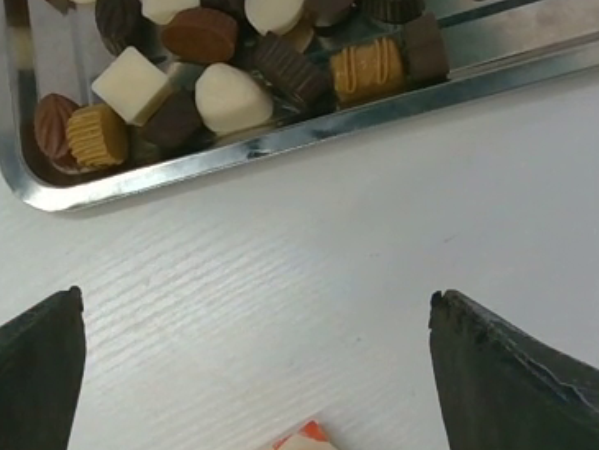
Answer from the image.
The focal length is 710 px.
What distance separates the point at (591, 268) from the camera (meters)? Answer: 0.283 meters
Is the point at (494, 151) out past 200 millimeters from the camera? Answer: yes
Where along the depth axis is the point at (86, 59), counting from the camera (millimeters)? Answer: 343 millimeters
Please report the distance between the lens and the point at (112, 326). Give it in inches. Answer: 12.2 inches
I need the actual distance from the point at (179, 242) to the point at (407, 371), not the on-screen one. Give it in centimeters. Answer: 11.3 centimeters
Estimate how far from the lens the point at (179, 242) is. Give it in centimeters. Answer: 31.4 centimeters
